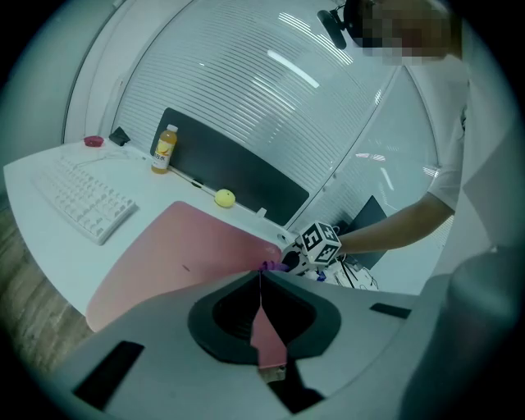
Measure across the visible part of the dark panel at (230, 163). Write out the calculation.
Real span: about 22.7 cm
Opposite edges: (216, 189), (241, 145)
Span in the image = sqrt((241 - 216)^2 + (189 - 145)^2) = 51 px
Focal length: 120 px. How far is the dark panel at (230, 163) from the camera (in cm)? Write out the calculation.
Distance = focal length * real span / span in the image = 120 * 22.7 / 51 = 53.4 cm
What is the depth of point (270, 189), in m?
0.58
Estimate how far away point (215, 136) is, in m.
0.45
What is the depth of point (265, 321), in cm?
21.8
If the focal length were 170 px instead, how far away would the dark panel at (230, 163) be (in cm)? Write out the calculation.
Distance = focal length * real span / span in the image = 170 * 22.7 / 51 = 75.7 cm
